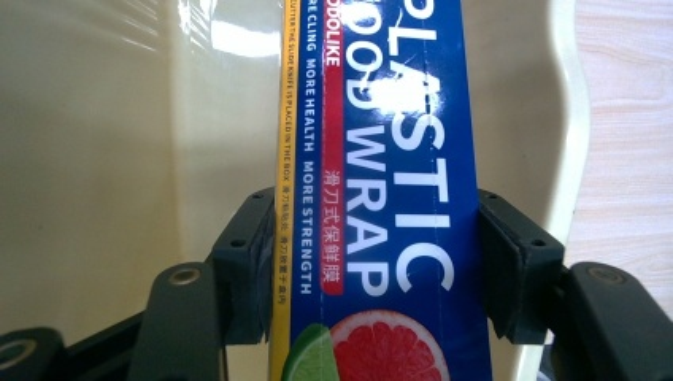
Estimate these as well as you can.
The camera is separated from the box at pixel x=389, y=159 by 8.7 cm.
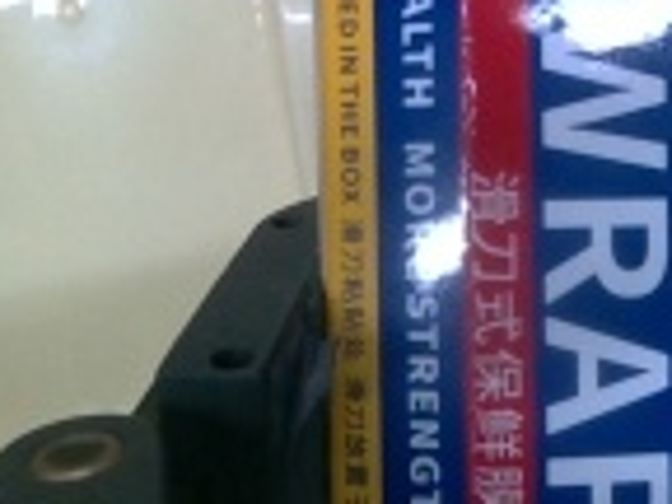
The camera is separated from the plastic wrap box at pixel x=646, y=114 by 8.1 cm.
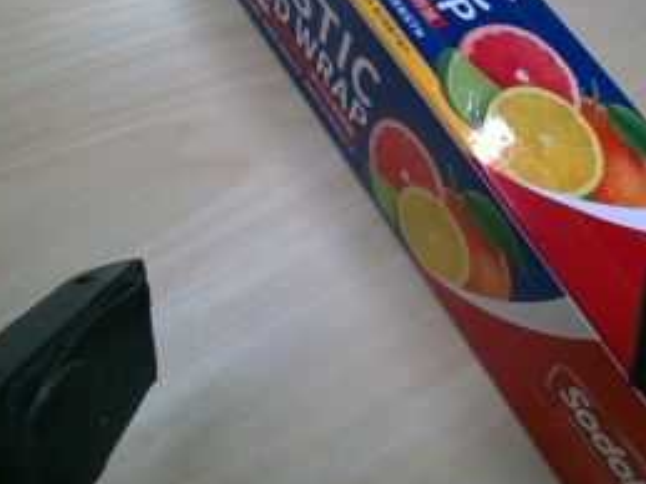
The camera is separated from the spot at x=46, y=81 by 17.4 cm.
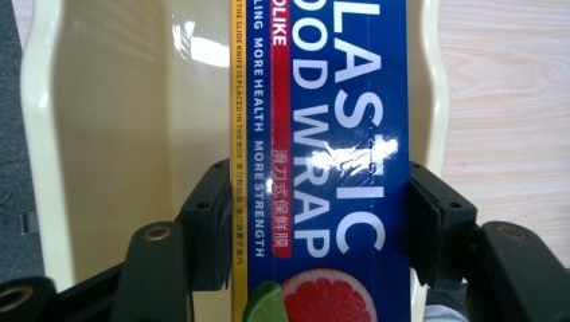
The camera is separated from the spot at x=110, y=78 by 14.5 cm.
